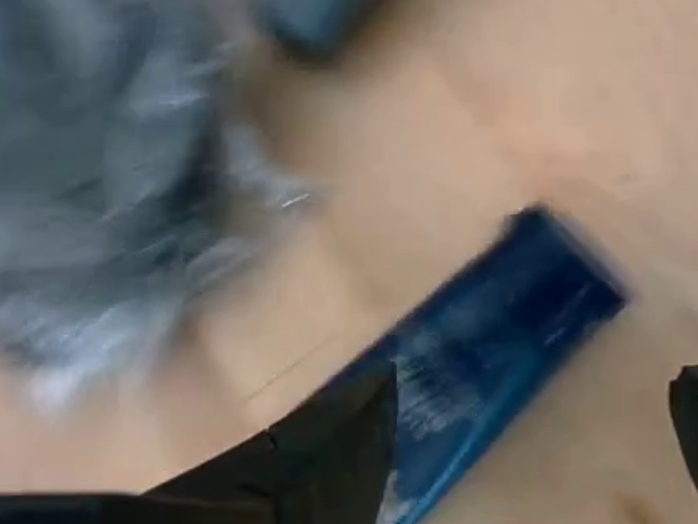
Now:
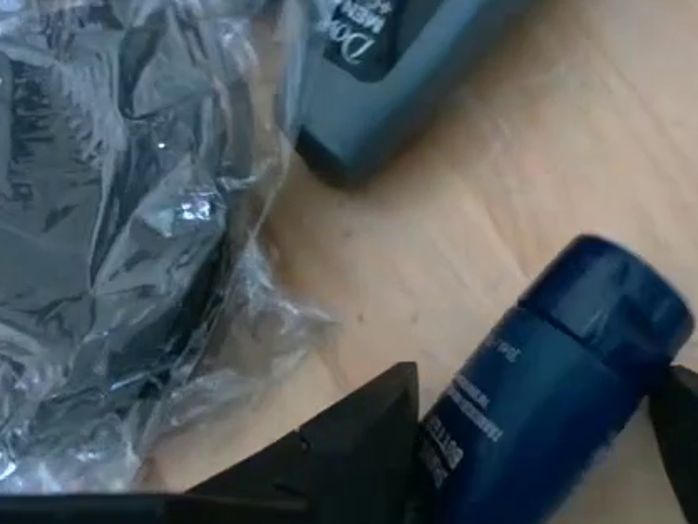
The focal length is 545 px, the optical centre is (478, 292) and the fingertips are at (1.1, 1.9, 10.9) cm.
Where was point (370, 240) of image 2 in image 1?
[345, 116]
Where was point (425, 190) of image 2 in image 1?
[391, 66]
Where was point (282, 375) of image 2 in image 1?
[280, 238]
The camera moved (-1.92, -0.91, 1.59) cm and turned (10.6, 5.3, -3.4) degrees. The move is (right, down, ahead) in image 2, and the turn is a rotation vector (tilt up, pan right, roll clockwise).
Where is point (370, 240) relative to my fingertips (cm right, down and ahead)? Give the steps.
Match in image 1: (345, 116)
Lens distortion: small
With the camera's turn undone = (345, 116) rotated by (-10.6, -5.3, 3.4) degrees = (305, 210)
Parallax in x = 305 - 370 = -65 px
Pixels from centre = 305 - 478 = -173 px
Depth = (focal length * move right - pixels from centre * move ahead) / parallax = (545 * (-1.92) - (-173) * 1.59) / (-65) = (-1046.4 - (-275.07)) / (-65) = -771.33 / (-65) = 11.9 cm
Right of the camera = (x - centre x) * depth / focal length = (370 - 478) * 11.9 / 545 = -2.4 cm
Down from the camera = (y - centre y) * depth / focal length = (240 - 292) * 11.9 / 545 = -1.1 cm
From the fingertips = (right, down, depth) - fingertips = (-2.4, -1.1, 11.9) - (1.1, 1.9, 10.9) = (-3.5, -3.0, 1.0) cm
Would the fingertips close on that exact spot? no
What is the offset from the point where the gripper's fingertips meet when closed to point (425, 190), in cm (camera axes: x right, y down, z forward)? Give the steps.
Match in image 1: (391, 66)
Lens distortion: small
With the camera's turn undone = (391, 66) rotated by (-10.6, -5.3, 3.4) degrees = (355, 168)
Parallax in x = 355 - 425 = -70 px
Pixels from centre = 355 - 478 = -123 px
Depth = (focal length * move right - pixels from centre * move ahead) / parallax = (545 * (-1.92) - (-123) * 1.59) / (-70) = (-1046.4 - (-195.57)) / (-70) = -850.83 / (-70) = 12.2 cm
Right of the camera = (x - centre x) * depth / focal length = (425 - 478) * 12.2 / 545 = -1.2 cm
Down from the camera = (y - centre y) * depth / focal length = (190 - 292) * 12.2 / 545 = -2.3 cm
From the fingertips = (right, down, depth) - fingertips = (-1.2, -2.3, 12.2) - (1.1, 1.9, 10.9) = (-2.3, -4.2, 1.3) cm
Would the fingertips close on that exact spot? no
